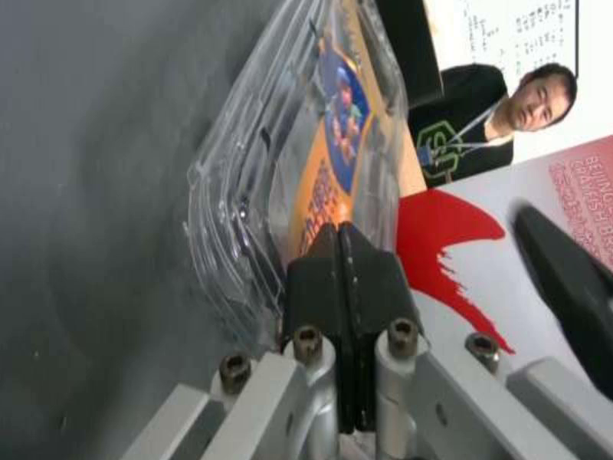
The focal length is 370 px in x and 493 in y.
* **the spot at (347, 268) depth (cm):** 12.4
* **the spot at (209, 297) depth estimate (cm):** 13.4
* **the spot at (182, 142) distance from viewpoint (cm):** 12.4
* **distance from camera to the spot at (117, 266) (cm):** 9.3
* **closer to camera (the spot at (461, 7) vs the spot at (165, 166)):** spot at (165, 166)
* **the spot at (213, 56) depth estimate (cm):** 14.8
* **measured distance the spot at (209, 297) to the spot at (182, 142) (cm):** 4.2
* **point-to-point distance the spot at (461, 7)–the spot at (347, 268) (cm):** 255.8
